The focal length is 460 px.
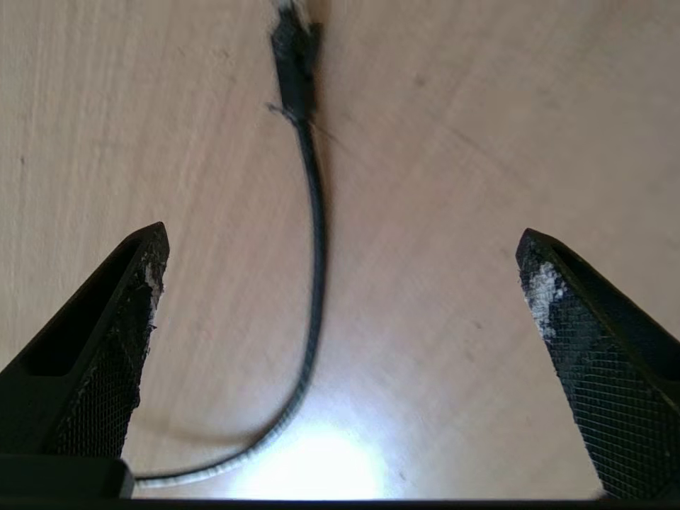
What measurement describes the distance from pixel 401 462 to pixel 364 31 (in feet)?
0.625

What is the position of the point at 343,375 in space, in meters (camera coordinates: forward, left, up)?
(0.207, -0.001, -0.054)

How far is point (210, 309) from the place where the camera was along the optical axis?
0.694ft

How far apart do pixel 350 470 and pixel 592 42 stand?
0.208m

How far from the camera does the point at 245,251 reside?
0.194 m

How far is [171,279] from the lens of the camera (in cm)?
21.1

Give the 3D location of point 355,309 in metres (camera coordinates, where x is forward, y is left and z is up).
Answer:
(0.191, -0.006, -0.023)

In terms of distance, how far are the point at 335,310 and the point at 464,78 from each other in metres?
0.099

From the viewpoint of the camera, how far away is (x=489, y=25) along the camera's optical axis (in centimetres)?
14.1

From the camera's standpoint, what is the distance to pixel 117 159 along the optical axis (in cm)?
19.2

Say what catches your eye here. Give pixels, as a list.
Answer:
- ethernet cable (319, 234)

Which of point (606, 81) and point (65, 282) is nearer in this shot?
point (606, 81)

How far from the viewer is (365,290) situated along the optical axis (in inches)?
7.32

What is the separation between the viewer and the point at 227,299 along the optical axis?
0.207 metres

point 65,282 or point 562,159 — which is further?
point 65,282

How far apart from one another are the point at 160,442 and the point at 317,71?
22.4 cm

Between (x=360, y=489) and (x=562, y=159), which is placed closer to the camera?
(x=562, y=159)

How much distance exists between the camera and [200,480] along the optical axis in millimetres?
269
